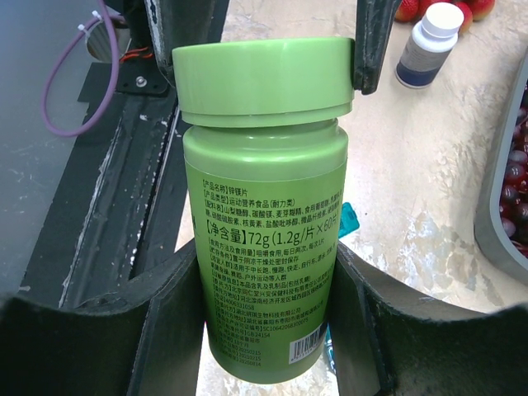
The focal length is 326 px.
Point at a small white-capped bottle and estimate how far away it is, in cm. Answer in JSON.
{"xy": [430, 43], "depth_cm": 35.3}
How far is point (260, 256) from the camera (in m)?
0.092
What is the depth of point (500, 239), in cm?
27.7
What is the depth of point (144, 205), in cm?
36.7
